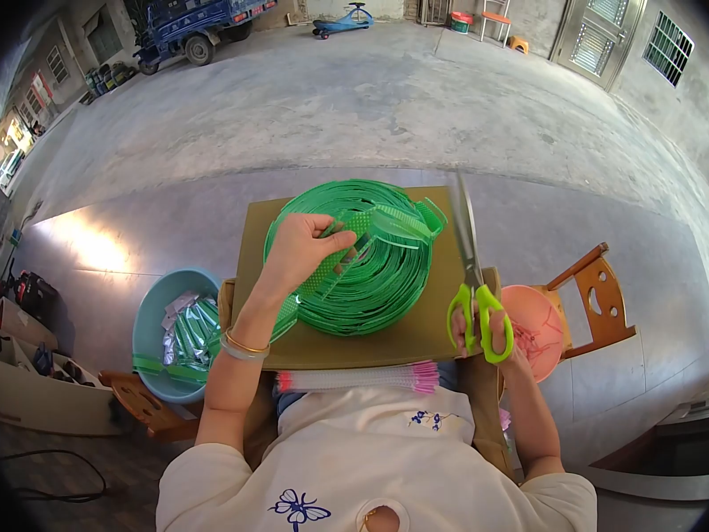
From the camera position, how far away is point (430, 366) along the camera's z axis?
0.39 m

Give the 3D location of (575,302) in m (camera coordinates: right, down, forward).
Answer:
(0.945, 0.156, 0.873)

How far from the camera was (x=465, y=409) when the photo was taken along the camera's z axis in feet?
1.23

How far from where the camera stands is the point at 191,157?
1440 millimetres

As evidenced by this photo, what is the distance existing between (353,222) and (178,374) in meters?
0.60

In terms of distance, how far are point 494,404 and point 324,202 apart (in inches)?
18.27

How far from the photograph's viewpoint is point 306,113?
1.50m

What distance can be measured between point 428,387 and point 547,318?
0.44m

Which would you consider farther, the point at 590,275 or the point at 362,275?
the point at 590,275

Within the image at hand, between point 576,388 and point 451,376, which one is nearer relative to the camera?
point 451,376

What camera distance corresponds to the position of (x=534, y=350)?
57.3cm

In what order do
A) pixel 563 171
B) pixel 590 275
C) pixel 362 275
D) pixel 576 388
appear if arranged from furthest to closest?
pixel 563 171, pixel 576 388, pixel 590 275, pixel 362 275

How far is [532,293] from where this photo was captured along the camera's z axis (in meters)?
0.59

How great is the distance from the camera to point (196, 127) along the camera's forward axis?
5.262 ft

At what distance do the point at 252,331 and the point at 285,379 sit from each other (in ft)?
0.48

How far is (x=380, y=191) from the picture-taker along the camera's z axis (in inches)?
19.12

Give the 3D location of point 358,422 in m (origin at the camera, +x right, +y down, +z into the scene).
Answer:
(0.003, 0.190, 0.292)

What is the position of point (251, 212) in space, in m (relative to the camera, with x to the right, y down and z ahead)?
(-0.224, -0.115, 0.552)

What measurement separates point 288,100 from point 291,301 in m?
1.74

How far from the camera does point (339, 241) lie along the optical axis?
0.30 meters

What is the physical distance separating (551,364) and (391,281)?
1.542 feet

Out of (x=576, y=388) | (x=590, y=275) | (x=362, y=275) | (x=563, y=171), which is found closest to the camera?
(x=362, y=275)

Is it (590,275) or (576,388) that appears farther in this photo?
(576,388)
